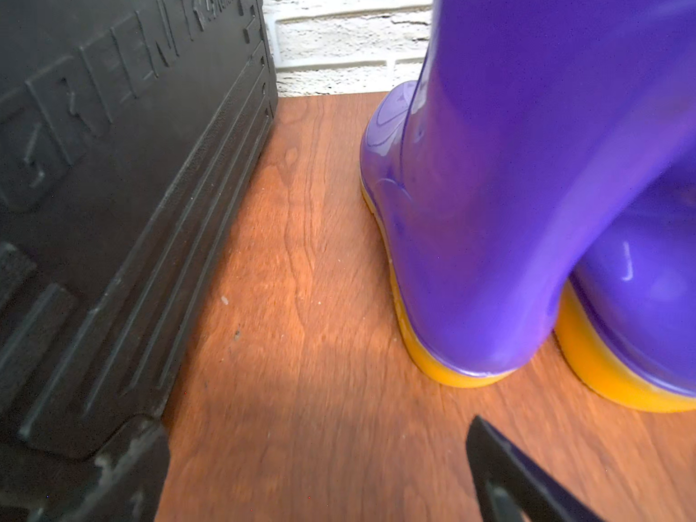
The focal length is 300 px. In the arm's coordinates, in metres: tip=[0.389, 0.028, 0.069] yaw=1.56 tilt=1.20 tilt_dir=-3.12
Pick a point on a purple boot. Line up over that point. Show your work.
Purple boot: at (577, 82)
Spot straight below the gripper: (333, 467)
Gap right in the picture ~ 0.049 m
Gap up in the picture ~ 0.023 m
Picture right, in the arm's axes = (cos(yaw), sin(yaw)) = (cos(1.56), sin(1.56)) = (0.011, 1.000)
Picture up, in the arm's axes = (-sin(yaw), cos(yaw)) = (-1.000, 0.011)
Move = gap right * picture right + gap up * picture up = 0.049 * (0.011, 1.000) + 0.023 * (-1.000, 0.011) = (-0.022, 0.049) m
Goal = tip + move = (0.389, 0.028) + (-0.022, 0.049) = (0.367, 0.077) m
Length of the move = sqrt((-0.022)**2 + 0.049**2) = 0.054 m
Already lined up (within 0.02 m)? 0.054 >= 0.02, so no
